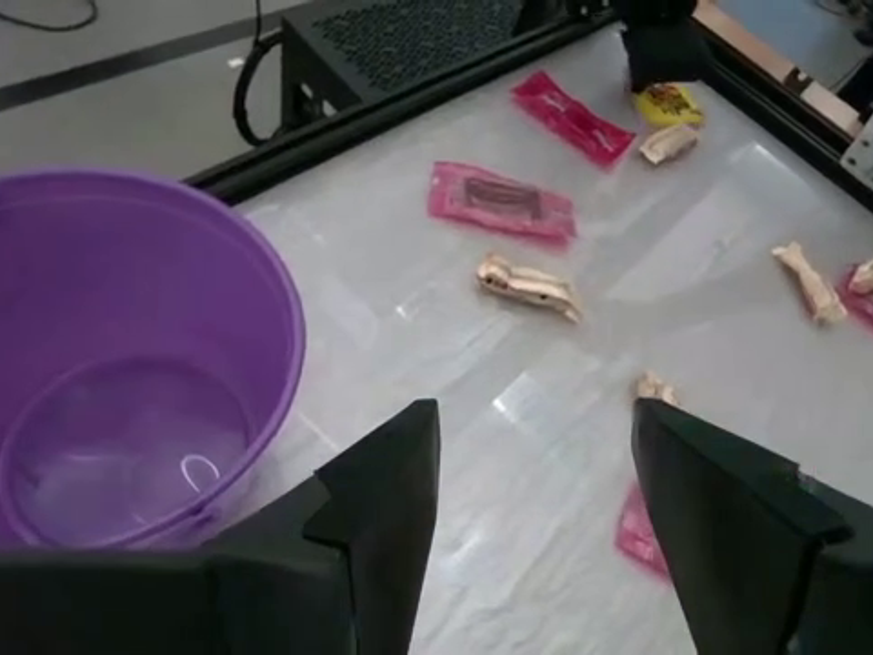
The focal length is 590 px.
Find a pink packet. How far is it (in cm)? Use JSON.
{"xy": [601, 139], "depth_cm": 52.0}
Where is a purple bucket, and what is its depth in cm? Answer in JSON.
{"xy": [100, 324], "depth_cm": 27.1}
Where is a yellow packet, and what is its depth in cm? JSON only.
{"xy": [666, 106], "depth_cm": 56.4}
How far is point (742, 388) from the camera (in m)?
0.422
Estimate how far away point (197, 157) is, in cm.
142.4
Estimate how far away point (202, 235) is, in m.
0.239
